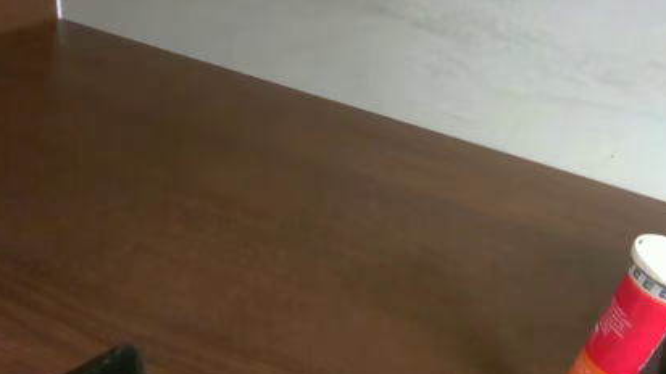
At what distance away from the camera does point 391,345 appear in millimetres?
325

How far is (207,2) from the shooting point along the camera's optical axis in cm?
64.7

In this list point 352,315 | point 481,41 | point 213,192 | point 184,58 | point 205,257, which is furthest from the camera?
point 184,58

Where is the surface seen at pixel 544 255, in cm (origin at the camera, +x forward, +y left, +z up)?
(43.5, -18.4, -6.0)

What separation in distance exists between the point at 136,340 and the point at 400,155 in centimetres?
32.6

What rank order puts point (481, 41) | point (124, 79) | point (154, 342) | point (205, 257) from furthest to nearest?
point (124, 79) > point (481, 41) > point (205, 257) > point (154, 342)

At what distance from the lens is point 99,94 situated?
56.2cm

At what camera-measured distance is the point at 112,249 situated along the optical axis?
14.55 inches

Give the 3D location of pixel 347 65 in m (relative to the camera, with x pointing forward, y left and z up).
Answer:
(0.621, -0.019, 0.144)

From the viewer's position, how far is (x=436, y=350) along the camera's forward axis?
0.33 m

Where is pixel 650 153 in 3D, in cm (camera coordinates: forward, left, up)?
(54.6, -35.8, 3.7)

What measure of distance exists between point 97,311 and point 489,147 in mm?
445

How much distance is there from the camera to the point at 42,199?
406 mm

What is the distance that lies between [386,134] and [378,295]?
0.868ft

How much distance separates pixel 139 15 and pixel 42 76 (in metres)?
0.16

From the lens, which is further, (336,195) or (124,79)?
(124,79)

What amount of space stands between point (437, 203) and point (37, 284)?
309 millimetres

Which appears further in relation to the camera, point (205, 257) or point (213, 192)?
point (213, 192)

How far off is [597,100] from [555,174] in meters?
0.10

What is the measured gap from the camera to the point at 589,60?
527 mm

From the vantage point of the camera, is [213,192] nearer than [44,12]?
Yes

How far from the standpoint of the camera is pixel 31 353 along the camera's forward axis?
293 millimetres

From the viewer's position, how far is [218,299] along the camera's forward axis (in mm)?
342
